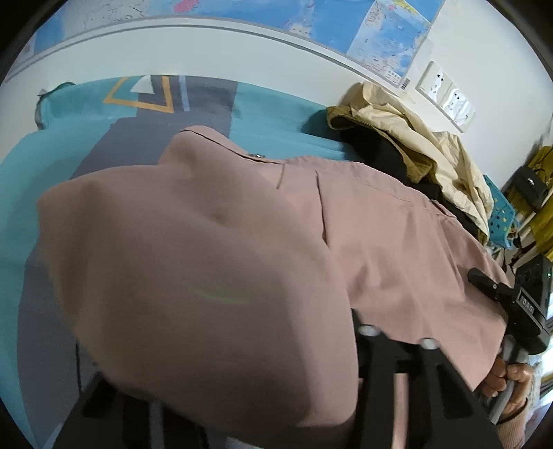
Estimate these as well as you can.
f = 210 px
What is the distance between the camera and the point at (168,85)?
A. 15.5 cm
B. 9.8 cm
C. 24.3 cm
C. 24.3 cm
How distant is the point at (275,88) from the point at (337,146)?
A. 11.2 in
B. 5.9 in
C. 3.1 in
B. 5.9 in
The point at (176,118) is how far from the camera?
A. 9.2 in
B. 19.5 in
A. 9.2 in
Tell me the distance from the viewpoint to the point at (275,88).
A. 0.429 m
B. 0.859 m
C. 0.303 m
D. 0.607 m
C. 0.303 m
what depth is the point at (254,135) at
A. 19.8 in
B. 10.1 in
B. 10.1 in
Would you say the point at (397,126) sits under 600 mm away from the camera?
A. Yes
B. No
A. Yes
